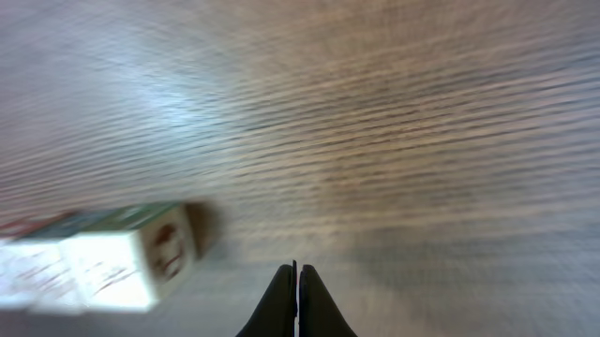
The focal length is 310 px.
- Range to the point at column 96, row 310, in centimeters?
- Its depth is about 16.1 cm.
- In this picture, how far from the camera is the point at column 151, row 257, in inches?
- Depth: 4.4 in.
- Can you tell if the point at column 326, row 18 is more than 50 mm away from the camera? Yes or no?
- yes
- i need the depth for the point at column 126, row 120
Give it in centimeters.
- 12.6 cm from the camera.
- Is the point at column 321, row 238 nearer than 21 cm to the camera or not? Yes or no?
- yes
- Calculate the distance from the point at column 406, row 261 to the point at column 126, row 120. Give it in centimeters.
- About 12.6 cm, straight-line.
